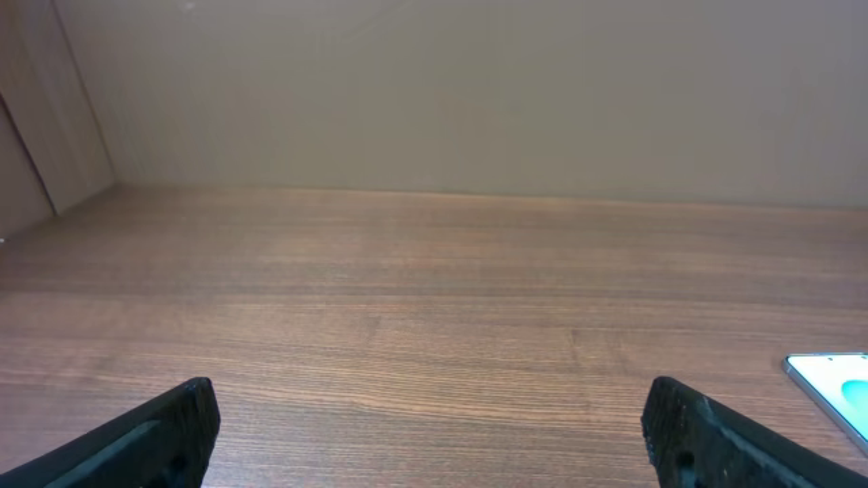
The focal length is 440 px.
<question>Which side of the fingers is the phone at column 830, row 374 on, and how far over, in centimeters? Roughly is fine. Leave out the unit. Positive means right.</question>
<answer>+29</answer>
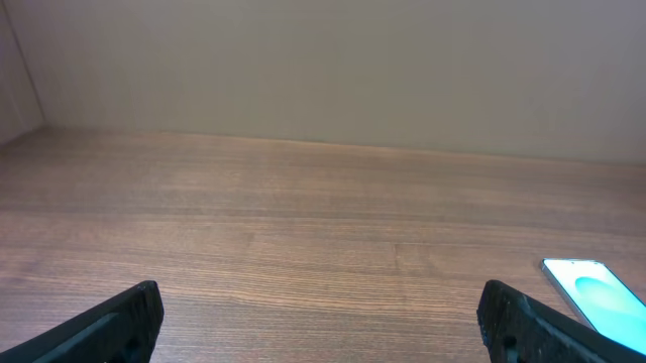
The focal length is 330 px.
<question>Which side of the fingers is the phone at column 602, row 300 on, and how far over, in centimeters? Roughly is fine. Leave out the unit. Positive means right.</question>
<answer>+27</answer>
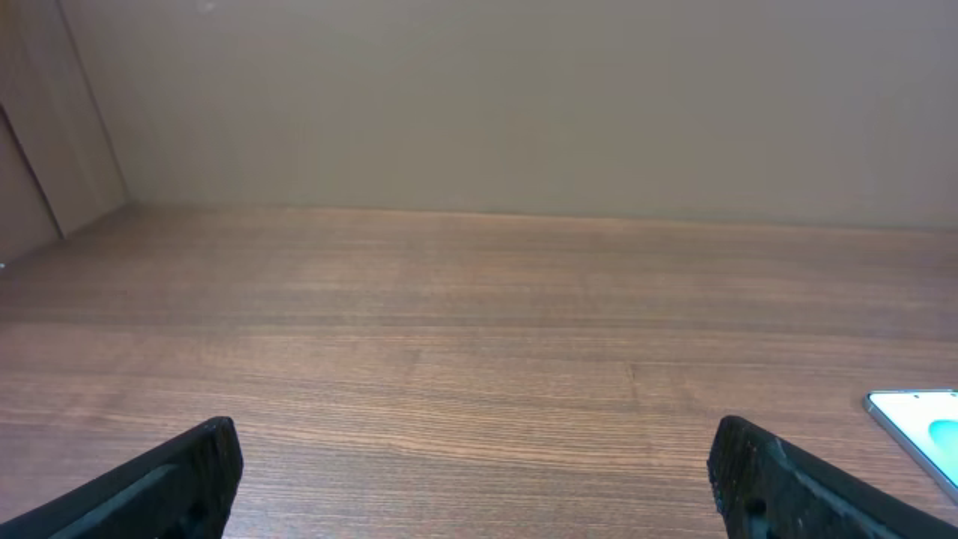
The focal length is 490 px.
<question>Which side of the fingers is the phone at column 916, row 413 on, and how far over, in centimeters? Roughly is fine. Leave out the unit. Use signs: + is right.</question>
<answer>+29</answer>
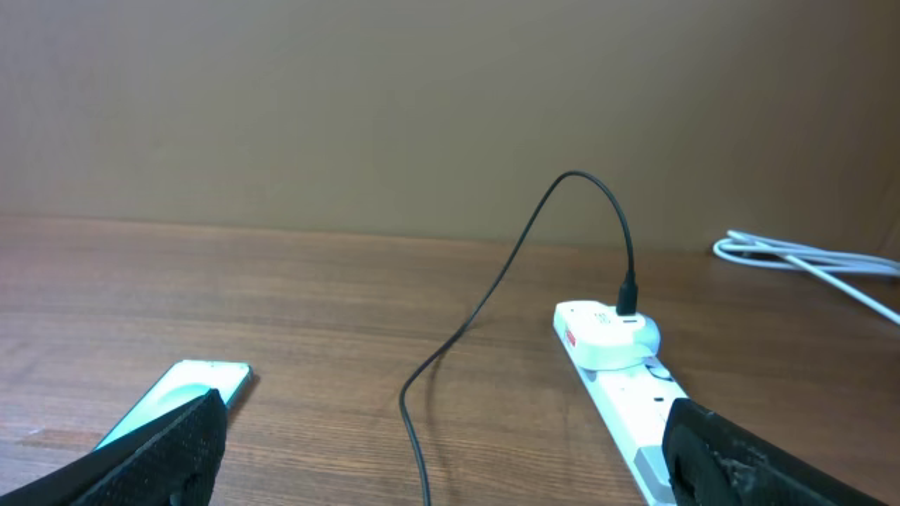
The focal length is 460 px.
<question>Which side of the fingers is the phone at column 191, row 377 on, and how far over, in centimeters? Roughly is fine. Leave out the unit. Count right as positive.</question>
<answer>-20</answer>
